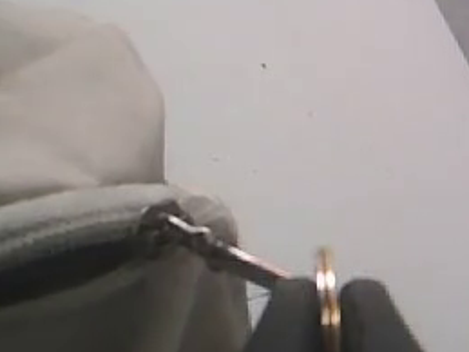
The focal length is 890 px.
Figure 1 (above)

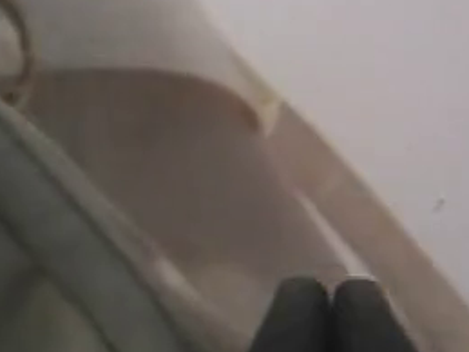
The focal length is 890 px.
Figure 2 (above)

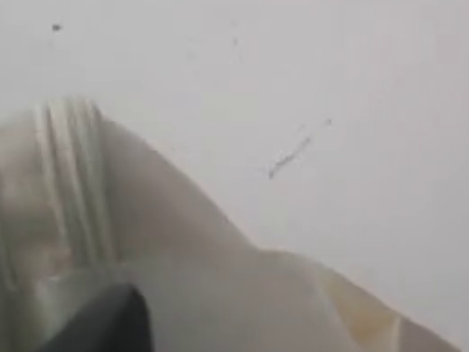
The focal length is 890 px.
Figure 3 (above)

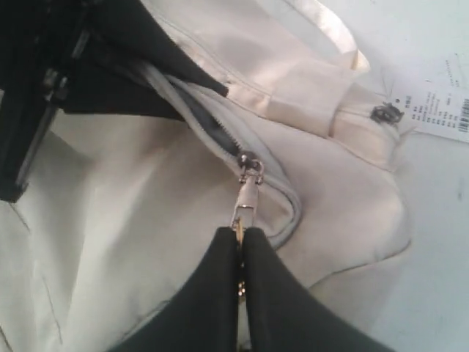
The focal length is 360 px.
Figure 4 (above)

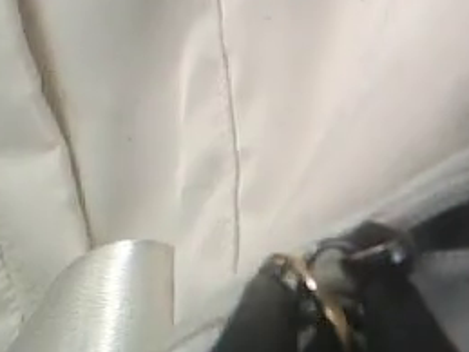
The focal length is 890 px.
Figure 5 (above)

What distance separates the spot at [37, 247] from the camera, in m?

0.293

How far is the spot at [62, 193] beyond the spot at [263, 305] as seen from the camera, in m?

0.179

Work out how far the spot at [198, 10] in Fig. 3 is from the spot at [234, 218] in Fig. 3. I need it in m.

0.127

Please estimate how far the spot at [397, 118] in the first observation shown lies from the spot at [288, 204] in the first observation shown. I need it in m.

0.127

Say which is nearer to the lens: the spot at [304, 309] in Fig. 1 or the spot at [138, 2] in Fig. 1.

spot at [304, 309] in Fig. 1

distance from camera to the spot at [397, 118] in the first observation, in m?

0.563

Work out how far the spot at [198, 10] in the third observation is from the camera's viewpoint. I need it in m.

0.453

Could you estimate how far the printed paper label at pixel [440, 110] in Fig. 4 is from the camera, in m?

0.336

